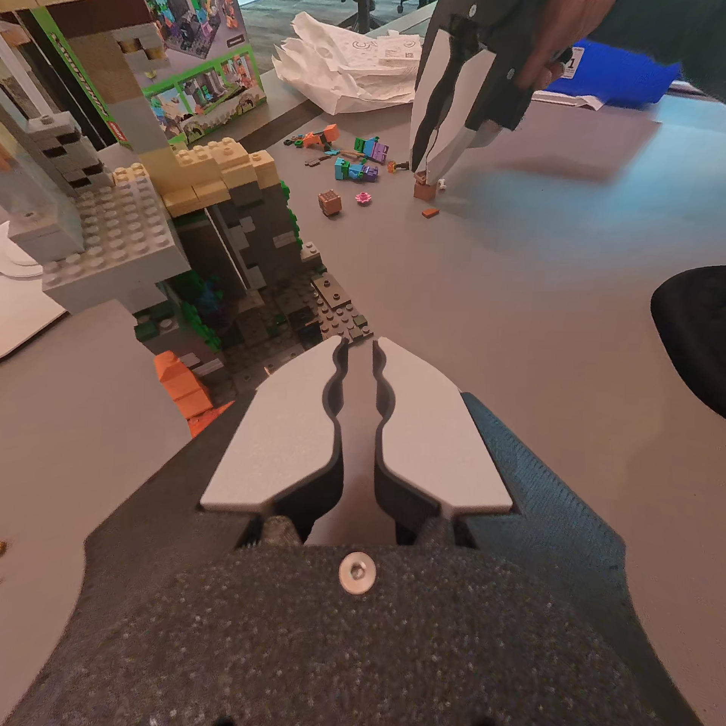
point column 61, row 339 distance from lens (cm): 22.4
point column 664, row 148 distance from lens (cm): 33.1
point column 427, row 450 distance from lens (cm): 7.5
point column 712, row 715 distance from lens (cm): 11.4
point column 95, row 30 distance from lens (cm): 11.4
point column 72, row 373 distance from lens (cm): 20.8
